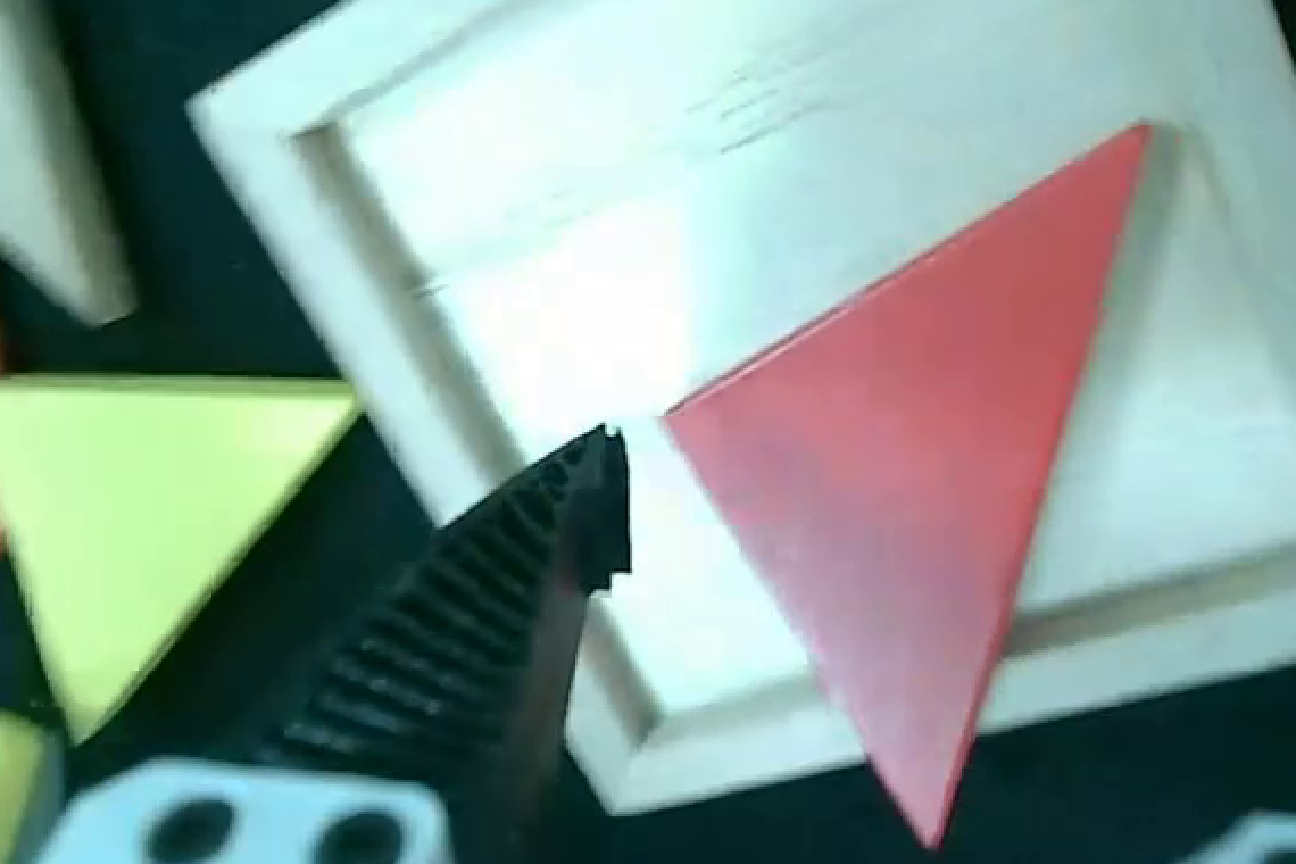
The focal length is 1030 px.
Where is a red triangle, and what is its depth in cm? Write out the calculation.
Location: (874, 458)
Edge pixels: (707, 386), (1044, 487)
Apparent size = sqrt((1044 - 707)^2 + (487 - 386)^2) = 352 px
Actual size ≈ 4.6 cm
Distance = focal length * actual size / apparent size = 1030 * 4.6 / 352 = 13.5 cm
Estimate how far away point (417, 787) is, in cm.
7.8
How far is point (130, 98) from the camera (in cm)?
15.3
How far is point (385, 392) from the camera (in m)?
0.15
